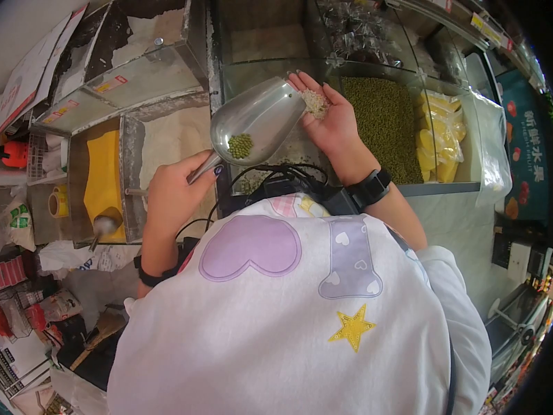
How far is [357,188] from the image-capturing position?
272 mm

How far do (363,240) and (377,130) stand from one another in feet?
1.649

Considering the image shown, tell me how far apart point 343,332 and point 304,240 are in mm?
78

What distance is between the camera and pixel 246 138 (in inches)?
11.88

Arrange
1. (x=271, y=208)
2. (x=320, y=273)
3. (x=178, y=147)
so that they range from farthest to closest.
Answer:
(x=178, y=147)
(x=271, y=208)
(x=320, y=273)

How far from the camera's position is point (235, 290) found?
145 mm

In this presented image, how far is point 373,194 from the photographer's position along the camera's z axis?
26.0 centimetres

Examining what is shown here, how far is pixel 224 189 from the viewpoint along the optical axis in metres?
0.455

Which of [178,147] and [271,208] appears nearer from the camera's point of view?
[271,208]

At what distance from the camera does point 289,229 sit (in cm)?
17.3

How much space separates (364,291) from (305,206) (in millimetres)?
147

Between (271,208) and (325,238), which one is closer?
(325,238)

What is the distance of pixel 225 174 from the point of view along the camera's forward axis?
0.455 metres

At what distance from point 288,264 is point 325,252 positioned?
31mm

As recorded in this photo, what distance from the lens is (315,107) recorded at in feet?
0.978

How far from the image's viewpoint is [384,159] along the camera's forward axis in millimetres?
568

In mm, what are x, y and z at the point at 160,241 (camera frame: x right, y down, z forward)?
(-138, 41, 225)

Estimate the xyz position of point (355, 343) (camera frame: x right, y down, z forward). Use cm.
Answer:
(5.9, 9.5, 12.1)

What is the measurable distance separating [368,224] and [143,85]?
1.873ft

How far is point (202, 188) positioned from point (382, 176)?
235mm

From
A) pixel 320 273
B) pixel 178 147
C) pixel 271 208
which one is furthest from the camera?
pixel 178 147

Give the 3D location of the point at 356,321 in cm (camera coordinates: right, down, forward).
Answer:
(6.0, 8.0, 12.8)
